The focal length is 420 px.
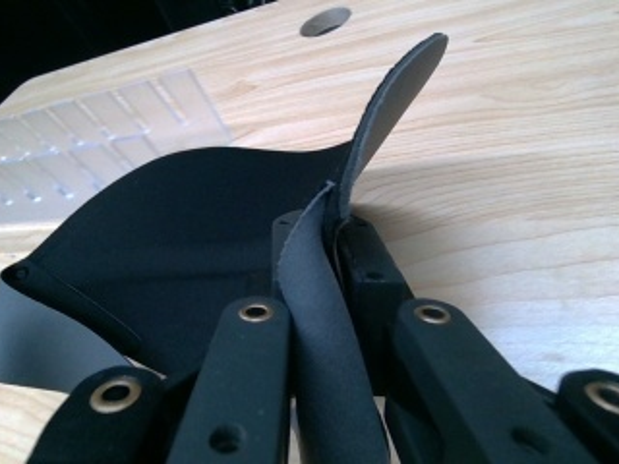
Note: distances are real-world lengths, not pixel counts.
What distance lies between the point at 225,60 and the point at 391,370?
16.28 inches

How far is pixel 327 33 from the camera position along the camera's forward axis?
0.382 m

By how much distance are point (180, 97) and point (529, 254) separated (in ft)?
0.760

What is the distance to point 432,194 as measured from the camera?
0.718ft

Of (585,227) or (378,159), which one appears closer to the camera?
(585,227)

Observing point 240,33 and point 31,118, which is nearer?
point 31,118

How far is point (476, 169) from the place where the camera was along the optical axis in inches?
8.61

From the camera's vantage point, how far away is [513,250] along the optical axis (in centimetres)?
18.5

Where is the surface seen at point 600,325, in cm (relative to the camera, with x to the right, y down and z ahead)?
(10.4, 3.4, 15.6)

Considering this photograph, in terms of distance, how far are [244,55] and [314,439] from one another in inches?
16.42

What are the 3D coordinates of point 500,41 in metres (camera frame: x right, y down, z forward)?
(0.125, -0.126, 0.284)

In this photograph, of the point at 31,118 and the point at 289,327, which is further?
the point at 31,118

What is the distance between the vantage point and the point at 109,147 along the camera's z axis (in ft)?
0.803

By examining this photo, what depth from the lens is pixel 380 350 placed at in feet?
0.269

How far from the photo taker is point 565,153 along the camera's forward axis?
207 millimetres

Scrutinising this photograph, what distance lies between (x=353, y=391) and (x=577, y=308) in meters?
0.136

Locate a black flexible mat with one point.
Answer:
[169,221]

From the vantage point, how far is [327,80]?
332 mm
